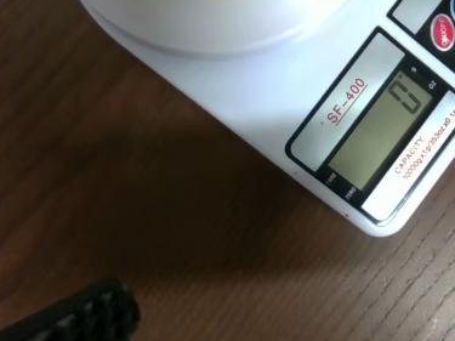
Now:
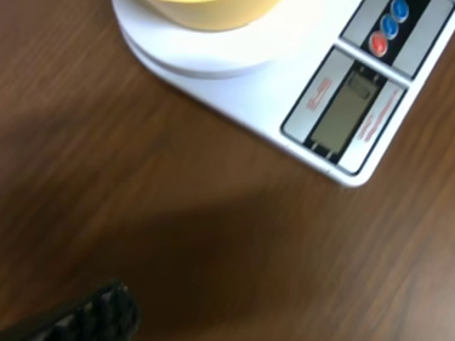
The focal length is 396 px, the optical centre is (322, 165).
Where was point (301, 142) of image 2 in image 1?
[313, 170]
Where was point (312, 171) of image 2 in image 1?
[323, 206]
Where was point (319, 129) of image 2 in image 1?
[342, 153]
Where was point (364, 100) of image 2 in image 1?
[411, 115]
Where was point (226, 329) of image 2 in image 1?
out of view
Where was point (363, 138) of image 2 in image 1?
[402, 172]
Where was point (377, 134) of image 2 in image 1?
[423, 168]
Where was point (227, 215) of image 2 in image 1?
[204, 247]
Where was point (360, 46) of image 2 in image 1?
[416, 34]
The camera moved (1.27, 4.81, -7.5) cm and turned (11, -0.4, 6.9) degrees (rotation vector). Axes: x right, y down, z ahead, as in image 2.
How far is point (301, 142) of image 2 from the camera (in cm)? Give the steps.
In image 1: (313, 170)
Lens distortion: small
Without the rotation = (313, 170) rotated by (-11, 0.4, -6.9) degrees = (321, 248)
Shift in y = 248 - 142 = 106 px
Pixels from centre = 248 - 165 = 83 px
Depth = (focal length × move down - pixels from centre × move ahead) / shift = (396 × 4.81 - 83 × (-7.5)) / 106 = (1904.76 - (-622.5)) / 106 = 2527.26 / 106 = 23.8 cm
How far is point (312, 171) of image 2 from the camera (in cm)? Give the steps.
In image 1: (323, 206)
Lens distortion: small
Without the rotation = (323, 206) rotated by (-11, 0.4, -6.9) degrees = (336, 285)
Shift in y = 285 - 171 = 114 px
Pixels from centre = 285 - 165 = 120 px
Depth = (focal length × move down - pixels from centre × move ahead) / shift = (396 × 4.81 - 120 × (-7.5)) / 114 = (1904.76 - (-900)) / 114 = 2804.76 / 114 = 24.6 cm
